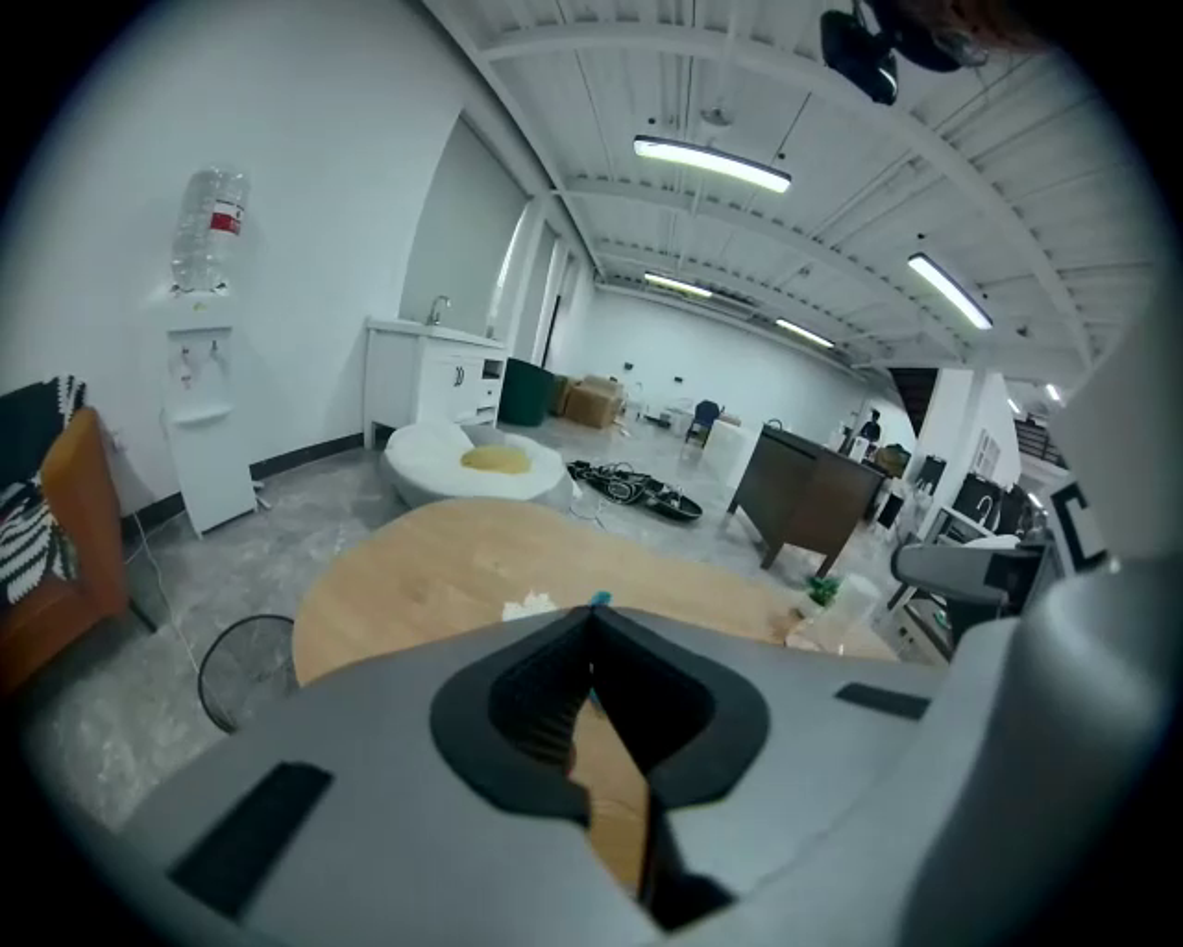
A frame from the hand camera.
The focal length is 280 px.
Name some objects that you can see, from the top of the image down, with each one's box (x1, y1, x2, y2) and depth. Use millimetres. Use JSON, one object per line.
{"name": "cardboard box", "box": [549, 375, 575, 416], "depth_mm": 3669}
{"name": "white round ottoman", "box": [383, 422, 573, 510], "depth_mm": 1047}
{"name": "dark wooden cabinet", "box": [728, 427, 884, 577], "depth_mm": 1288}
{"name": "yellow cushion", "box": [460, 444, 531, 474], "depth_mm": 1274}
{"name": "white crumpled tissue", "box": [501, 590, 558, 621], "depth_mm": 306}

